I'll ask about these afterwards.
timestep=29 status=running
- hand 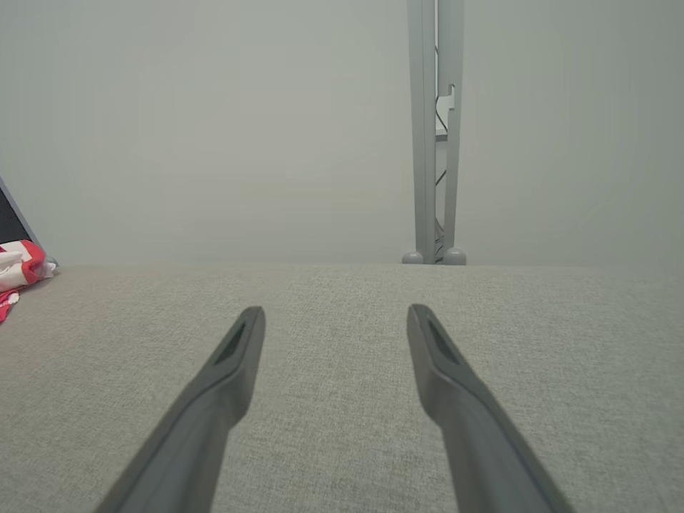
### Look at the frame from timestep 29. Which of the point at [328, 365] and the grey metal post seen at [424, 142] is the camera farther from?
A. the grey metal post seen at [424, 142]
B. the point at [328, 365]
A

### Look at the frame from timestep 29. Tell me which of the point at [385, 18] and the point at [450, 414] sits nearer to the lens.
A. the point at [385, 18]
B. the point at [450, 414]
B

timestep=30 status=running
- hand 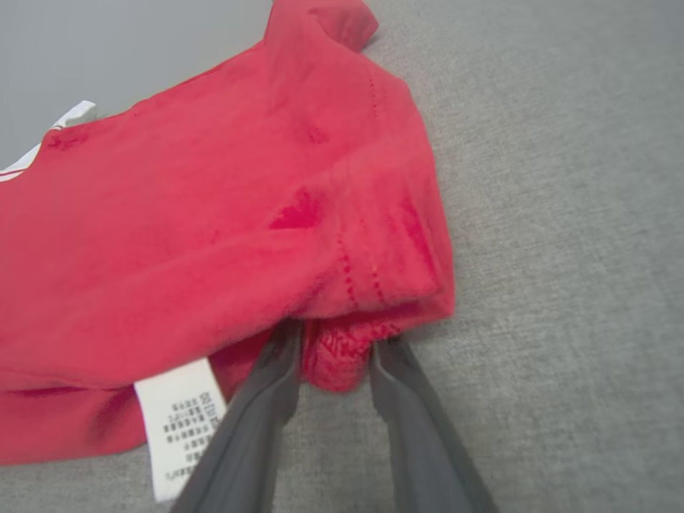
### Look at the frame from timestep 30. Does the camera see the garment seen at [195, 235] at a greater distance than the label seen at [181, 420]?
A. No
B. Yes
B

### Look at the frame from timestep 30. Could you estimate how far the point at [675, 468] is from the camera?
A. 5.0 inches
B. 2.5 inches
B

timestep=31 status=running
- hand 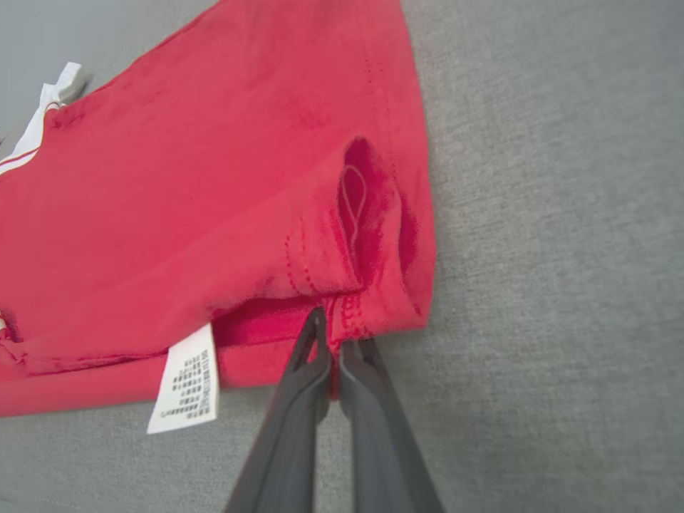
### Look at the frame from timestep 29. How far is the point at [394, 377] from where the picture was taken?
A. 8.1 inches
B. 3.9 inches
A

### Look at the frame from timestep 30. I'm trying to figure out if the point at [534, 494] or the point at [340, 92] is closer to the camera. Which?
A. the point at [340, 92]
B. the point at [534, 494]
B

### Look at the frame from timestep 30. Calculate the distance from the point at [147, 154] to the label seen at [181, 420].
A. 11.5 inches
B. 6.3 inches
B

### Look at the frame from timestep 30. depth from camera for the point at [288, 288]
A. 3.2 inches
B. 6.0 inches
A

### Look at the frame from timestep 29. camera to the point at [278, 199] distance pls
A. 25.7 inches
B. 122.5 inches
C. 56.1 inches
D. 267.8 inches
A

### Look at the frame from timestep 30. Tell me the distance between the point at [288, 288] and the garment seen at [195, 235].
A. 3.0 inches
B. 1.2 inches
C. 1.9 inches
A

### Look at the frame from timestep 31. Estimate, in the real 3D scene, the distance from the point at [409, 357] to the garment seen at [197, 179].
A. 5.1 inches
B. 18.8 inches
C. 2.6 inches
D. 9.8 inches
A

